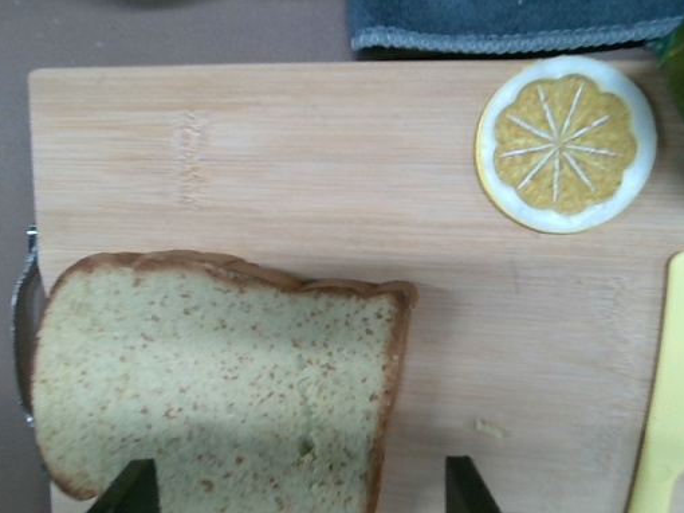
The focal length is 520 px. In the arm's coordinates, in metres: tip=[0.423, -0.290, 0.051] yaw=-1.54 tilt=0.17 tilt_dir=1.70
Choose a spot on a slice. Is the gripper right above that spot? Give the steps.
Slice: pixel (213, 399)
Spot straight below the gripper: (319, 432)
Error right in the picture ≈ -0.041 m
Error up in the picture ≈ 0.010 m
Picture right, in the arm's axes = (cos(yaw), sin(yaw)) = (cos(-1.54), sin(-1.54)) = (0.031, -1.000)
Picture up, in the arm's axes = (-sin(yaw), cos(yaw)) = (1.000, 0.031)
Move = error right × picture right + error up × picture up = -0.041 × (0.031, -1.000) + 0.010 × (1.000, 0.031) = (0.009, 0.041) m
Goal = tip + move = (0.423, -0.290) + (0.009, 0.041) = (0.432, -0.249) m
Length of the move = √(0.009² + 0.041²) = 0.042 m
Lined up (within 0.02 m)? 0.042 ≥ 0.02, so no
